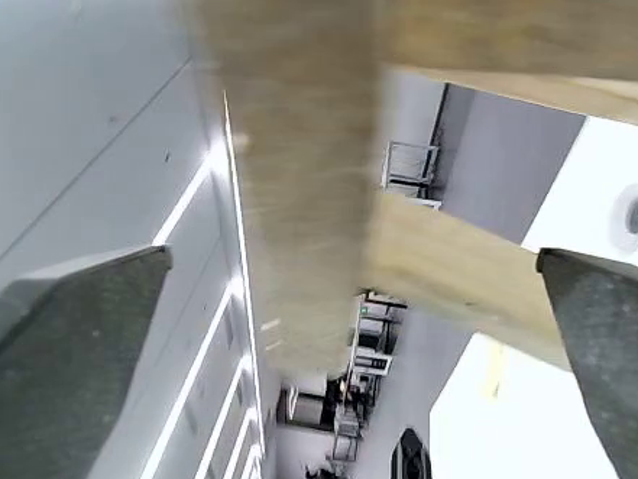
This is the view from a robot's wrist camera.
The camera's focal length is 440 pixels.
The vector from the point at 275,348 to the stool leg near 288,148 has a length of 7 centimeters.
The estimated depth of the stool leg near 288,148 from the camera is 7 centimeters.
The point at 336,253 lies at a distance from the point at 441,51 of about 4 centimeters.
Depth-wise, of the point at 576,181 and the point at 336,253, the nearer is the point at 336,253.
